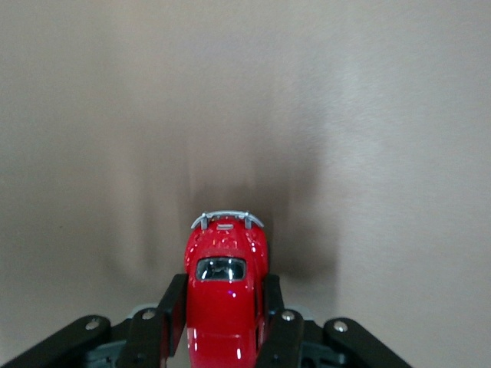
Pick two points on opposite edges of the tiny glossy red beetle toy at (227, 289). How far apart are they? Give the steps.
Physical size ≈ 3.6 cm
Endpoints: (187, 289), (263, 289)
Apparent size = 263 - 187 = 76 px
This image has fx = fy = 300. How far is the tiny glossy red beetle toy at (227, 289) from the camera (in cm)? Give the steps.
Distance from the camera = focal length · physical size / apparent size = 300 · 3.6 / 76 = 14.2 cm
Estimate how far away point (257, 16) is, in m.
0.151
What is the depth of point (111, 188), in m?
0.172
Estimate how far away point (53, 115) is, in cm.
17.1
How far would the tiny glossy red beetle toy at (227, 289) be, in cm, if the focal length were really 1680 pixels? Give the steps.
Distance from the camera = focal length · physical size / apparent size = 1680 · 3.6 / 76 = 79.6 cm
